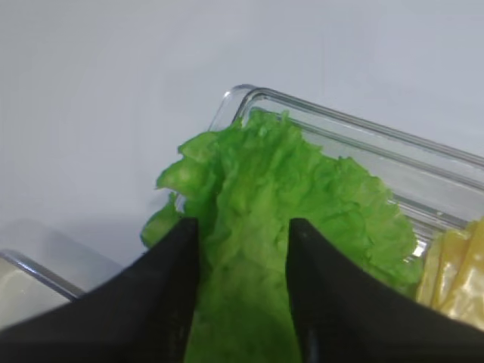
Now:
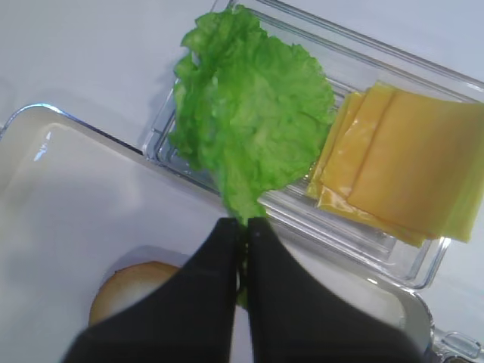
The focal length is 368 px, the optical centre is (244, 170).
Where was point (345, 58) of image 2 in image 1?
[426, 175]
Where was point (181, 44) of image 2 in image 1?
[158, 187]
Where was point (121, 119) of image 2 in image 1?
[102, 261]
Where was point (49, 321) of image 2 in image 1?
out of view
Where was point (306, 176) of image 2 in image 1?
out of view
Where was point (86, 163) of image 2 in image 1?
hidden
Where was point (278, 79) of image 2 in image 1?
[322, 212]
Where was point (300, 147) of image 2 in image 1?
hidden
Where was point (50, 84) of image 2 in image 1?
[18, 214]
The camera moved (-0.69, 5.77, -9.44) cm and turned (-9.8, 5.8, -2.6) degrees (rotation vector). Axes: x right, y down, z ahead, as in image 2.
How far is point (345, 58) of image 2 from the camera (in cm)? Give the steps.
In image 1: (426, 175)
Lens distortion: small
Without the rotation = (426, 175) rotated by (9.8, -5.8, 2.6) degrees = (384, 120)
Shift in y = 120 - 58 = 62 px
Pixels from centre = 120 - 170 = -50 px
Depth = (focal length * move down - pixels from centre * move ahead) / shift = (368 * 5.77 - (-50) * (-9.44)) / 62 = (2123.36 - 472) / 62 = 1651.36 / 62 = 26.6 cm
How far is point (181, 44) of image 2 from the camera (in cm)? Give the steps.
In image 1: (158, 187)
Lens distortion: small
Without the rotation = (158, 187) rotated by (9.8, -5.8, 2.6) degrees = (117, 118)
Shift in y = 118 - 44 = 74 px
Pixels from centre = 118 - 170 = -52 px
Depth = (focal length * move down - pixels from centre * move ahead) / shift = (368 * 5.77 - (-52) * (-9.44)) / 74 = (2123.36 - 490.88) / 74 = 1632.48 / 74 = 22.1 cm
